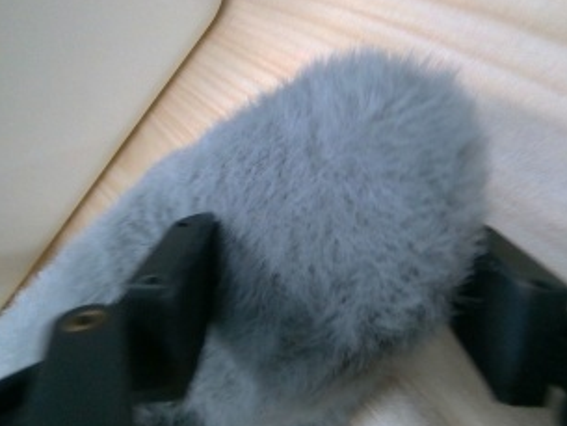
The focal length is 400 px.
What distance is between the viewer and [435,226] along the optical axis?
0.269 ft

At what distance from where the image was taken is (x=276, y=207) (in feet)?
0.32

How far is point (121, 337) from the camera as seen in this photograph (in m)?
0.06

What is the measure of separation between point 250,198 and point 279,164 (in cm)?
1.1

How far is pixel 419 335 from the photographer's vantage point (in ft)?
0.27

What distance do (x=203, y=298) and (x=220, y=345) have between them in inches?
0.55

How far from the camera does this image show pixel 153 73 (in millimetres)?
202

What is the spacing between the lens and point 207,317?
0.307 ft

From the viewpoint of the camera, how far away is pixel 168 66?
0.674 ft

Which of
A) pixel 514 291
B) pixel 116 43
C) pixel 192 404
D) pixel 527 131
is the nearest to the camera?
pixel 514 291

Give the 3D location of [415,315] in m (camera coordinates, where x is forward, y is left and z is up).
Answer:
(0.081, -0.027, -0.021)

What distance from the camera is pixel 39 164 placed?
0.627 ft

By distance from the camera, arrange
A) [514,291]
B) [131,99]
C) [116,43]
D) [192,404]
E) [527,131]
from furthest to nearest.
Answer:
[131,99]
[116,43]
[527,131]
[192,404]
[514,291]

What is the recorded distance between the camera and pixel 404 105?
0.09 m

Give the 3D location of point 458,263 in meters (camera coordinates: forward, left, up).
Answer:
(0.081, -0.035, -0.010)

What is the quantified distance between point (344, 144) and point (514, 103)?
6.4cm

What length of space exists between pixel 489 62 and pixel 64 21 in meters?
0.16

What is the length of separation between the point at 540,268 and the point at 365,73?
5.8 cm

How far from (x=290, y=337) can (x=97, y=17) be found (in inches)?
6.24

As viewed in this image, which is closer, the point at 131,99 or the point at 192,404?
the point at 192,404

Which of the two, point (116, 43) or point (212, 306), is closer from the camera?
point (212, 306)

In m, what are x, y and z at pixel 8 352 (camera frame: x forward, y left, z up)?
(0.110, 0.075, -0.038)

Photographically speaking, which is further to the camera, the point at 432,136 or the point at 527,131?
the point at 527,131
